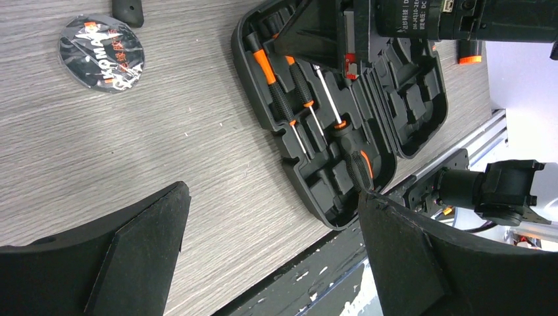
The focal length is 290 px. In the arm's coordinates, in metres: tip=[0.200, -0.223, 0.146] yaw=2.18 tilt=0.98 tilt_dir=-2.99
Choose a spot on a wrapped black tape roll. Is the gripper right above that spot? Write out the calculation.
Wrapped black tape roll: at (99, 45)
Where the gripper would land: (193, 175)
Gap right in the image: about -0.074 m
Gap up in the image: about 0.097 m
Image right, in the arm's axes = (cos(yaw), sin(yaw)) = (cos(2.18), sin(2.18)) = (-0.572, 0.820)
Image up, in the arm's axes = (-sin(yaw), cos(yaw)) = (-0.820, -0.572)
Move = gap right * image right + gap up * image up = -0.074 * (-0.572, 0.820) + 0.097 * (-0.820, -0.572) = (-0.037, -0.116) m
New position = tip + move = (0.200, -0.223) + (-0.037, -0.116) = (0.163, -0.339) m
Distance to move = sqrt((-0.037)^2 + (-0.116)^2) = 0.122 m
Lined up (within 0.02 m)? 0.122 >= 0.02, so no
